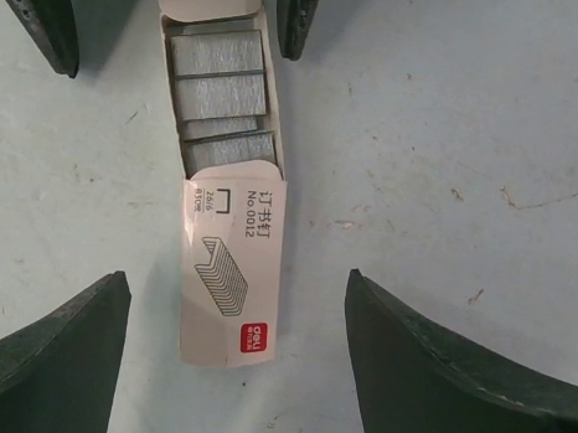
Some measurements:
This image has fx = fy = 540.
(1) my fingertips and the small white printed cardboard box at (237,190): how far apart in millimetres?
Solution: around 26mm
